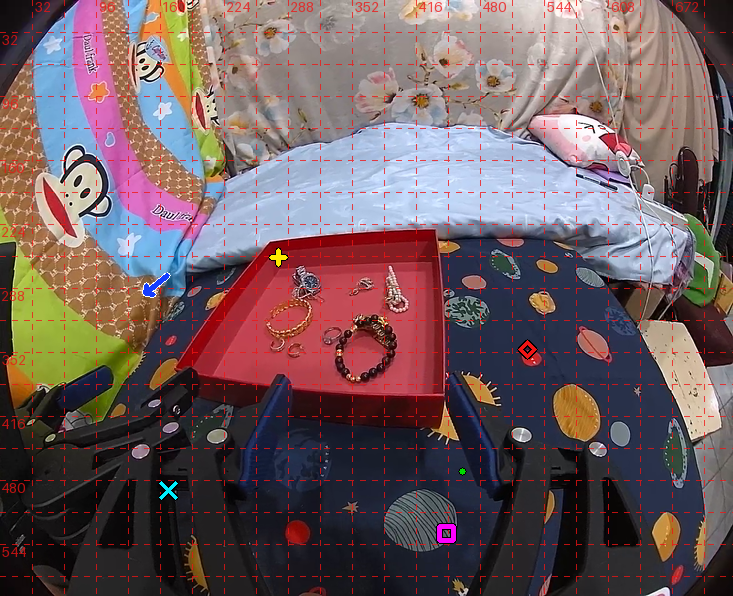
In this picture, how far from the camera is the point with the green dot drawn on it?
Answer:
0.172 m.
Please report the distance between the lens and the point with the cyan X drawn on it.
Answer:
0.057 m.
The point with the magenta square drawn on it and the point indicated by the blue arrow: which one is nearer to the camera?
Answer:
The point with the magenta square drawn on it.
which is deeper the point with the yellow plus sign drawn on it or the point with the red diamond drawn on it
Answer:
The point with the yellow plus sign drawn on it.
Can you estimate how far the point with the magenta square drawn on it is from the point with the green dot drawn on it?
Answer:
0.048 m.
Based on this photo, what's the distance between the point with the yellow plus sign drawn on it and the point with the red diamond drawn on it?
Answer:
0.349 m.
